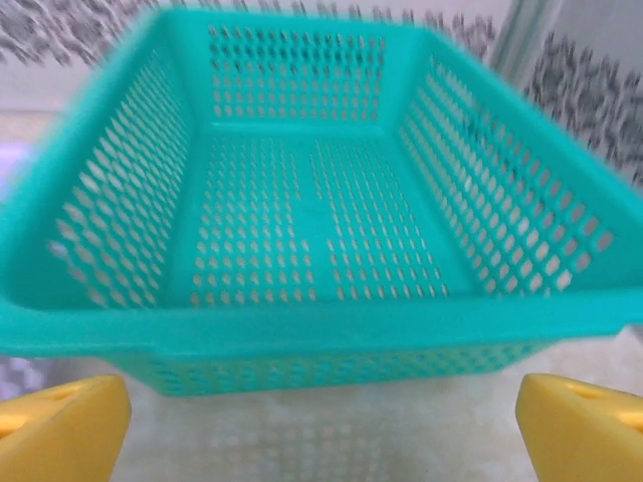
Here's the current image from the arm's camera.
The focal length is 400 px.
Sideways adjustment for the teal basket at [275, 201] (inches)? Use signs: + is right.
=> -1.4
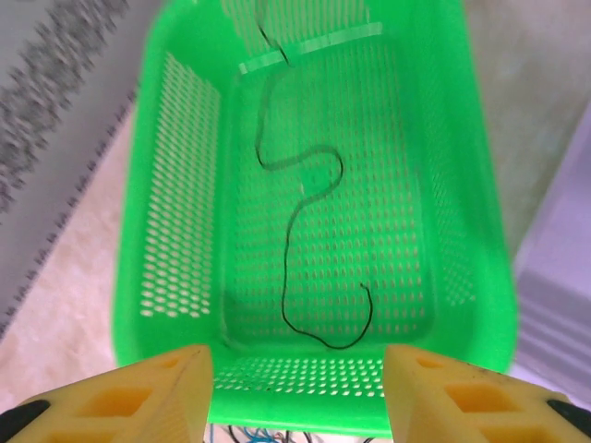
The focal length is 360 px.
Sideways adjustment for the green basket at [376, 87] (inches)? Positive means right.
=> 3.0
